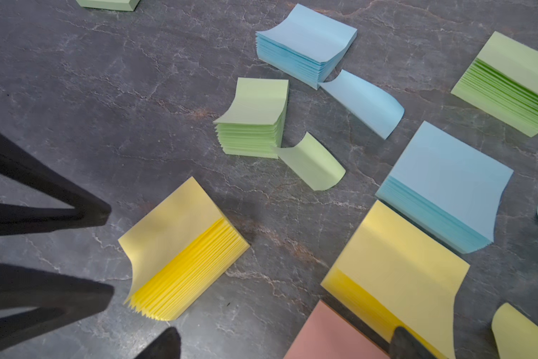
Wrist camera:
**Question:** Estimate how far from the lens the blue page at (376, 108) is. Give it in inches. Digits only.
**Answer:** 8.7

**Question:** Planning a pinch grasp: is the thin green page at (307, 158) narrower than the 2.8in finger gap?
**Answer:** yep

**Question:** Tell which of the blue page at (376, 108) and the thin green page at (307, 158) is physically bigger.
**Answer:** blue page

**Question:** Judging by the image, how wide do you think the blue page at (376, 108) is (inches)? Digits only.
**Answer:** 1.3

